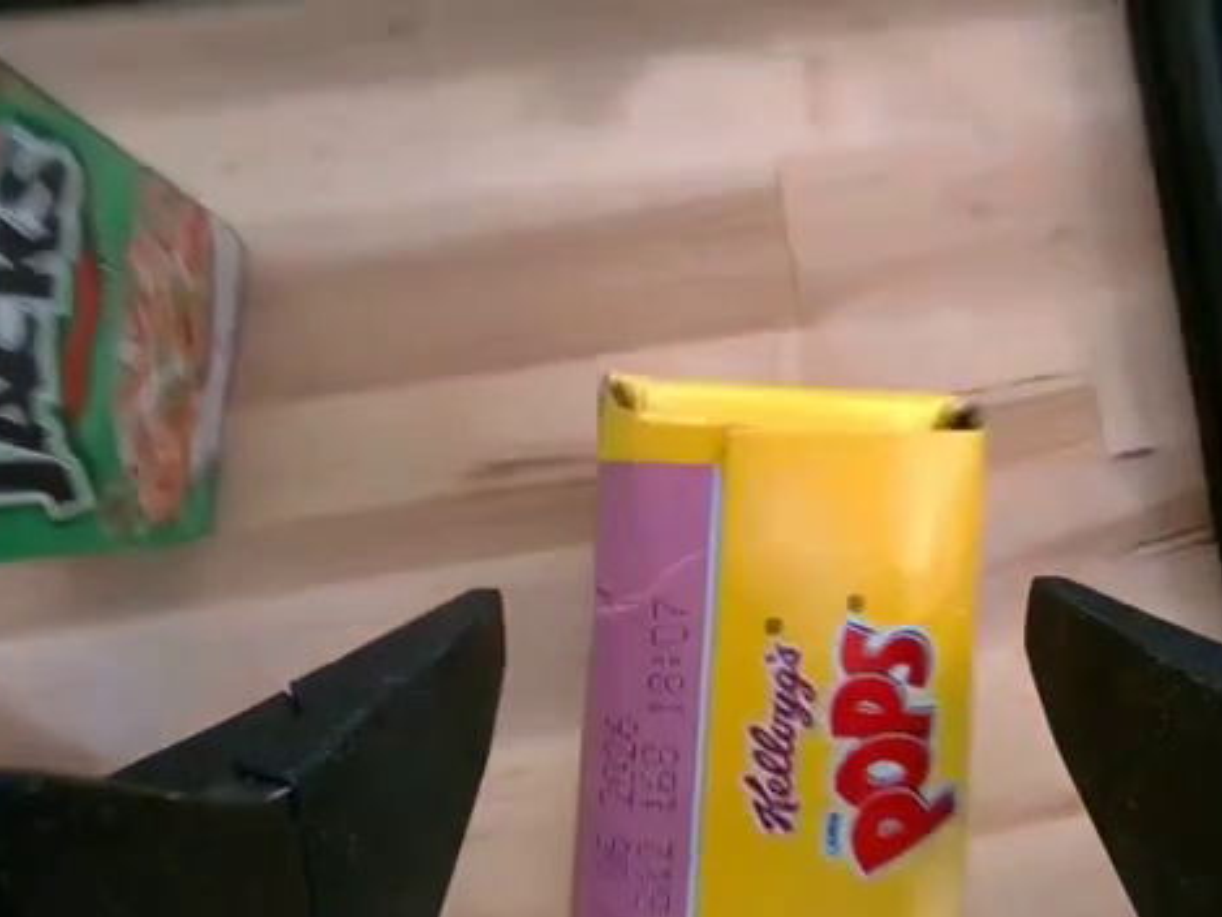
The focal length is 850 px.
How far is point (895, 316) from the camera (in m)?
0.218
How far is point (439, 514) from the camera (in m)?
0.203
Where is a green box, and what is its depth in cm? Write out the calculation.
Pixel: (16, 329)
Opposite edges: (45, 95), (45, 556)
Size in pixels = 556 - 95 = 461 px
Physical size ≈ 7.4 cm
Distance = focal length * physical size / size in pixels = 850 * 7.4 / 461 = 13.6 cm
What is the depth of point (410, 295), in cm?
20.3
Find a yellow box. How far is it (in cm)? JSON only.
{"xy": [790, 649], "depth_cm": 8.1}
